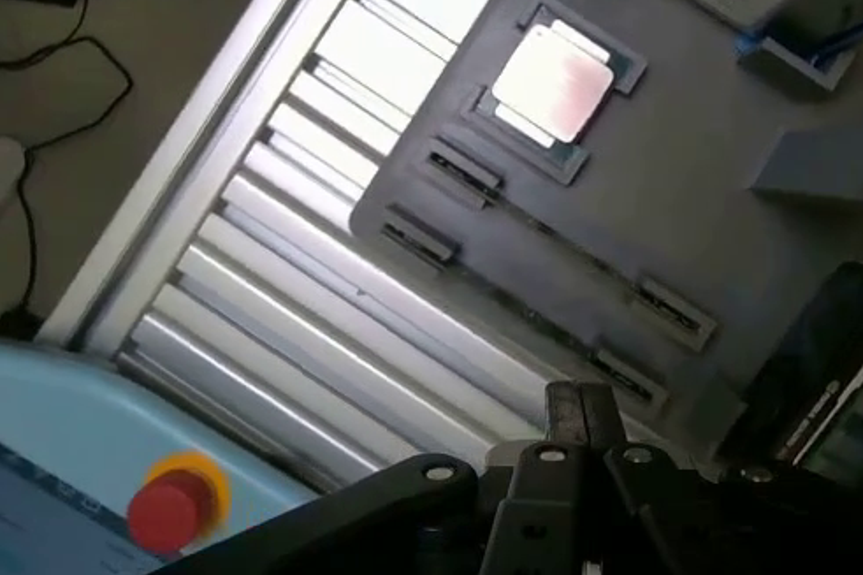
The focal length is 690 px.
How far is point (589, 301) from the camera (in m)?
0.31
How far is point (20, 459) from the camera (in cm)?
29.0
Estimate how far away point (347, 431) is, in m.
0.33
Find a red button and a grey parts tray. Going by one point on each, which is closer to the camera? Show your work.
Red button: pixel (173, 512), depth ≈ 26.7 cm
Grey parts tray: pixel (607, 218), depth ≈ 31.1 cm
Depths: 26.7 < 31.1
Closer to the camera: red button
